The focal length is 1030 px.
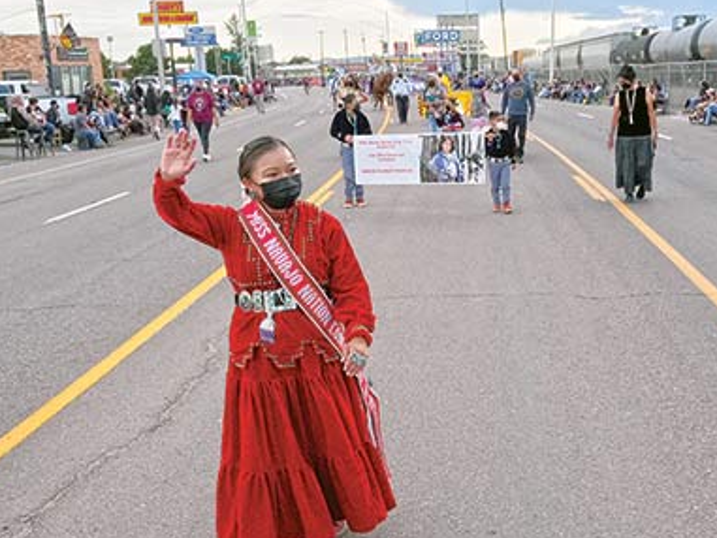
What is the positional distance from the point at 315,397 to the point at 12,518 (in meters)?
1.60

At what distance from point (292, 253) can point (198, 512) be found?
140 cm

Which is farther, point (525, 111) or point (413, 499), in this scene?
point (525, 111)

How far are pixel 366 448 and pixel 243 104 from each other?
64.0 meters

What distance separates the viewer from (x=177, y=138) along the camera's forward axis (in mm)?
3586

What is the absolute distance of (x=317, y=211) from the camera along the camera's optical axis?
3.89 m

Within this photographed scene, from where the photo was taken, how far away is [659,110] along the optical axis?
128ft

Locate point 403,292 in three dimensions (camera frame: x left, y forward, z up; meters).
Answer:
(-0.38, 8.50, -0.20)

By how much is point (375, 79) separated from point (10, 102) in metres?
15.2

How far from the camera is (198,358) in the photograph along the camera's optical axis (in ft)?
22.1

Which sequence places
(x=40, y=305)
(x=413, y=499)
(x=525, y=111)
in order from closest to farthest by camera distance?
(x=413, y=499) < (x=40, y=305) < (x=525, y=111)

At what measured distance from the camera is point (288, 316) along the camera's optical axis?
3697mm

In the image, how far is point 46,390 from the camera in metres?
6.24

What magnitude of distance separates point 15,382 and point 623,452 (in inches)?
146

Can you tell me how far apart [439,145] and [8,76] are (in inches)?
2399

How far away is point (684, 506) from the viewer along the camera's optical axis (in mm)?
4190

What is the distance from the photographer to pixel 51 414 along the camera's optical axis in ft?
18.9

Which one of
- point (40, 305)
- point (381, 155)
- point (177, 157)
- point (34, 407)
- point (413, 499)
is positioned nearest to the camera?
point (177, 157)

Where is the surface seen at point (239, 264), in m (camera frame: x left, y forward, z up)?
(0.41, 3.68, 0.02)

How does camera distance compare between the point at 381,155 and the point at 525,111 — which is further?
the point at 525,111

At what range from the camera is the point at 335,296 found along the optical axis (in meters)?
3.80

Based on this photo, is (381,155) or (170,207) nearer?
(170,207)

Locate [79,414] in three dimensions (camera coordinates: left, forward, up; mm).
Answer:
(1518, 5748, -800)
